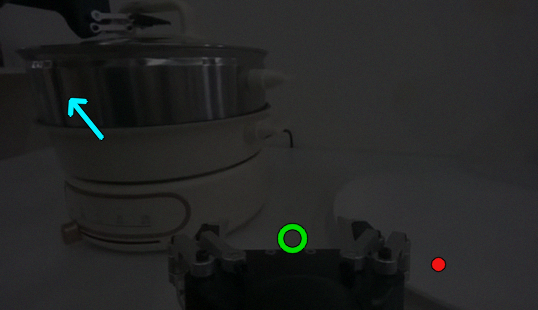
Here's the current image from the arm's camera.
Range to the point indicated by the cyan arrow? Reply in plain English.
The distance between the lens and the point indicated by the cyan arrow is 26.5 centimeters.
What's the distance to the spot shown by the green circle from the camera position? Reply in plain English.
Seen from the camera, the spot shown by the green circle lies at a depth of 34.4 centimeters.
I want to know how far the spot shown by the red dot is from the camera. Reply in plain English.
The range from the camera to the spot shown by the red dot is 28.9 centimeters.
